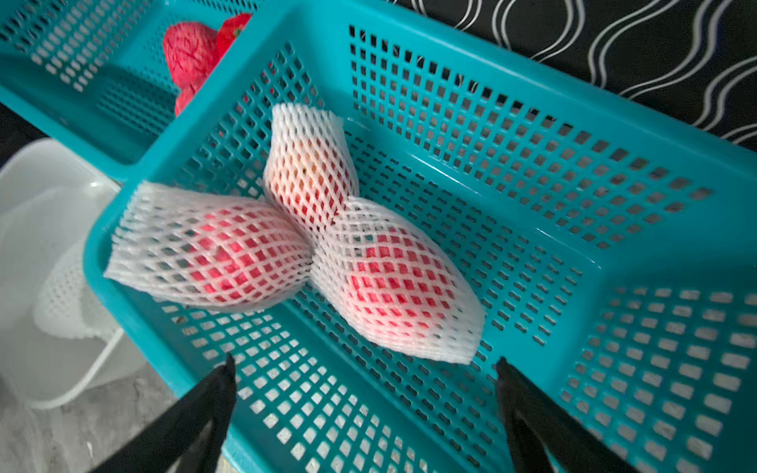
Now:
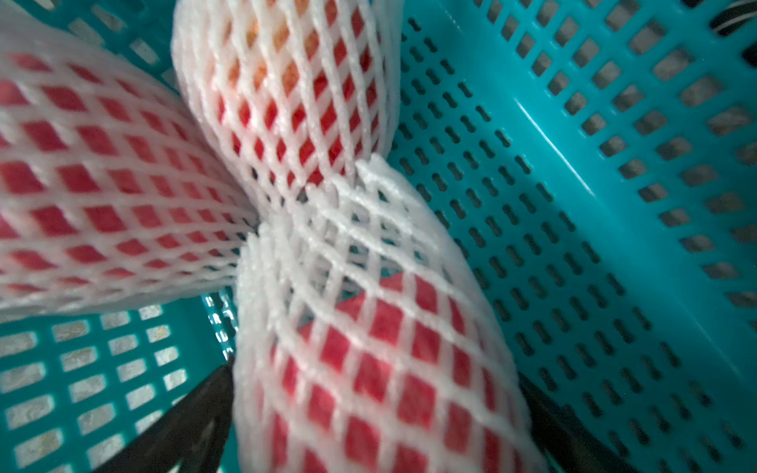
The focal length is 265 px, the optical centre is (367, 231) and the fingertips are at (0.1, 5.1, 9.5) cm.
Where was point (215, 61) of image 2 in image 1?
[285, 185]
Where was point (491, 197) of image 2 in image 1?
[412, 196]
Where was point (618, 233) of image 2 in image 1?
[470, 191]
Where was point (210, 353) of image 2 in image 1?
[303, 331]
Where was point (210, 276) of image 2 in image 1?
[300, 278]
